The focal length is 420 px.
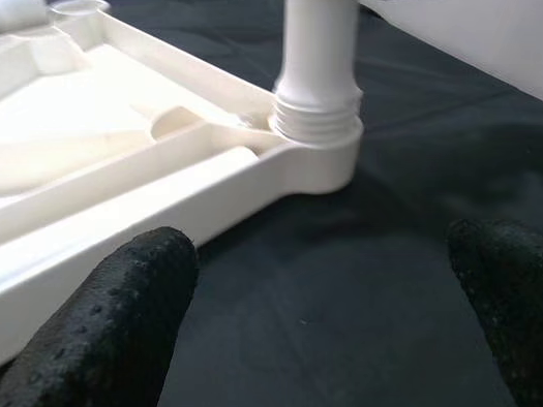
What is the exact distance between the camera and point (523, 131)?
33.5 centimetres

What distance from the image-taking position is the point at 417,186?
0.272 m

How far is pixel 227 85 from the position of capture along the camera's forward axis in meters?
0.318

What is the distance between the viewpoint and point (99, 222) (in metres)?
0.200

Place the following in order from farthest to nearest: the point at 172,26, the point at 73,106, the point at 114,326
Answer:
1. the point at 172,26
2. the point at 73,106
3. the point at 114,326

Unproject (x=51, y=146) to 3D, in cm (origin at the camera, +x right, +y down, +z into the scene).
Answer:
(-13.7, -3.6, 26.9)

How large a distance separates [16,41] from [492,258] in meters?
0.460

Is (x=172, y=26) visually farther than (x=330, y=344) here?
Yes

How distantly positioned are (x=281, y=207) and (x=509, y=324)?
18.9cm

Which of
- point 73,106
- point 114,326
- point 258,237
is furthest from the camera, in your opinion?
point 73,106

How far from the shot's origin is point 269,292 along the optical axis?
20.7 cm

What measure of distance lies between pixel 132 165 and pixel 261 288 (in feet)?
0.329

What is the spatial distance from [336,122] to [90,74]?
0.265 m

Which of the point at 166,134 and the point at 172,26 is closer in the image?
the point at 166,134

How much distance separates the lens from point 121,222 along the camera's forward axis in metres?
0.203

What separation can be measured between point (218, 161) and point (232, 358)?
0.115 meters

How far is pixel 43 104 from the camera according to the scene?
359 millimetres

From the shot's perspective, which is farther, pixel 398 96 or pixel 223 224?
pixel 398 96

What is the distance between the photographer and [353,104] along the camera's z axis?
10.11 inches

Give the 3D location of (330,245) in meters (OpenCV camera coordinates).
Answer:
(0.033, 0.024, 0.232)

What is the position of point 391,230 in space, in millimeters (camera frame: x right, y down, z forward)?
(69, 16, 239)

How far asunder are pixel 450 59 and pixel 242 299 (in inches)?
15.93

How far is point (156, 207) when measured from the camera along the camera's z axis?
0.212 m
